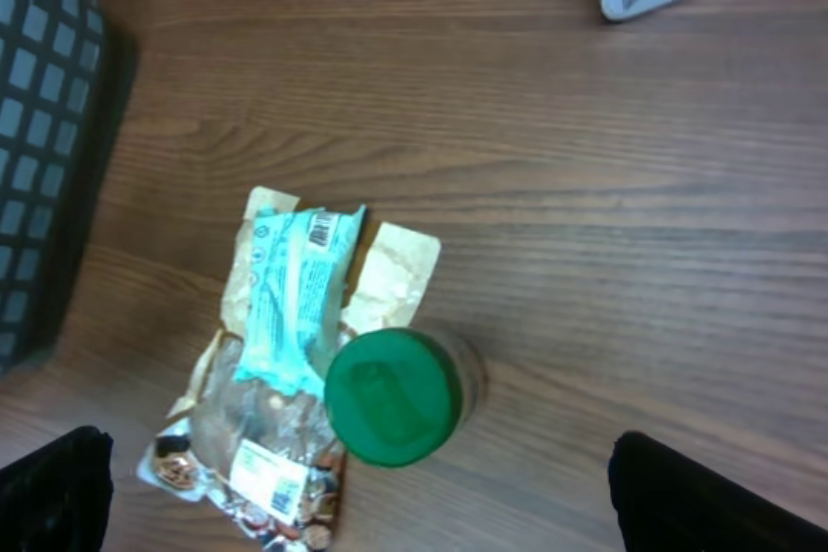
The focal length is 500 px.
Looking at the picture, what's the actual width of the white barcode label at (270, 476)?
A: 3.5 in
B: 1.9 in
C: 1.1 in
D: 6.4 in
B
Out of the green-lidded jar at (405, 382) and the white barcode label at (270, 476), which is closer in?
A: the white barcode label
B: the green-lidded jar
B
